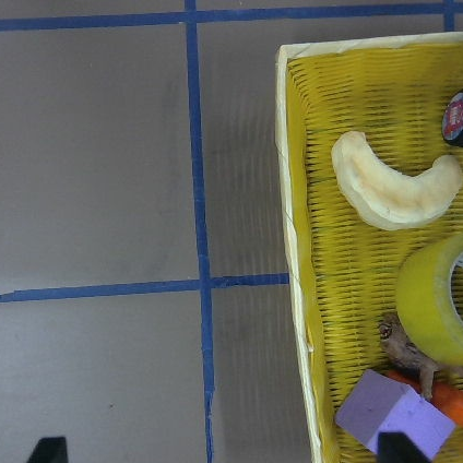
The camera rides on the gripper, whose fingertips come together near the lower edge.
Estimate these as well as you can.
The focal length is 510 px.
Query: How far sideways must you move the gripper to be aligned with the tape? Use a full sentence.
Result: With respect to the gripper tips, the lateral displacement of the tape is 18 centimetres to the right.
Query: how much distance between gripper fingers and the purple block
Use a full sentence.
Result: The purple block is located 30 centimetres from the end effector's fingertips.
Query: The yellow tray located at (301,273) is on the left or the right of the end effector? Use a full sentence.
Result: From the hand's current position, the yellow tray is to the right.
